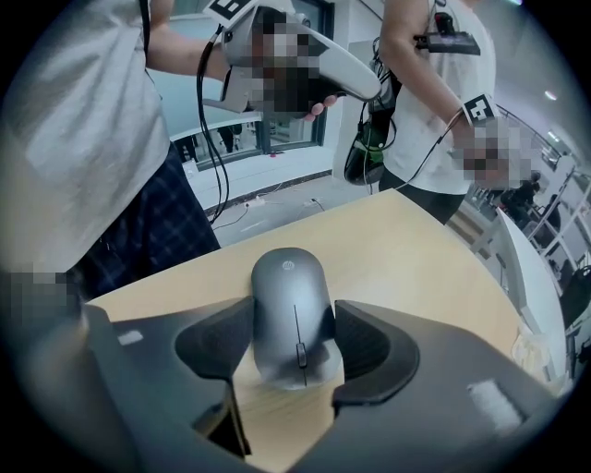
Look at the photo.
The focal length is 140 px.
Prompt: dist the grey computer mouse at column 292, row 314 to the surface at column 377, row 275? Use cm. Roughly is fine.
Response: 9

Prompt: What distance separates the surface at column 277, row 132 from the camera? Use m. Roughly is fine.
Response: 1.60

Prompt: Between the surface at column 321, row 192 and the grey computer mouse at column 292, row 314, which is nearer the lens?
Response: grey computer mouse at column 292, row 314

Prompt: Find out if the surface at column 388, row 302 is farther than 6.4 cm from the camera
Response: yes

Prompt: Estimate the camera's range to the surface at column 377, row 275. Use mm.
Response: 124

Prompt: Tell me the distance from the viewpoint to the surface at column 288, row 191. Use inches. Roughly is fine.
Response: 65

